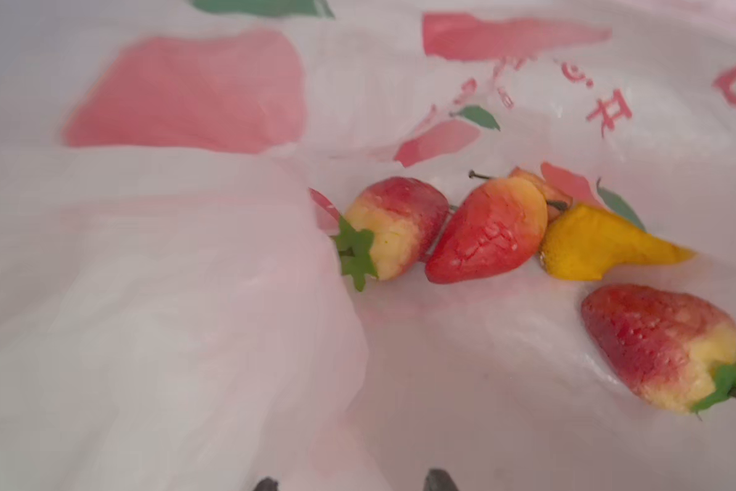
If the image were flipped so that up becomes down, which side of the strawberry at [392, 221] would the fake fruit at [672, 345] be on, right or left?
right
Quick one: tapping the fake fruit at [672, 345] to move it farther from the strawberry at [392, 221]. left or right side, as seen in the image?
left
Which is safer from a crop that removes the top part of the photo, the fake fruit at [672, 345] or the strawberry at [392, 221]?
the fake fruit
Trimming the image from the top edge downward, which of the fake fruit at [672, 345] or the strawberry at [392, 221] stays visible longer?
the fake fruit
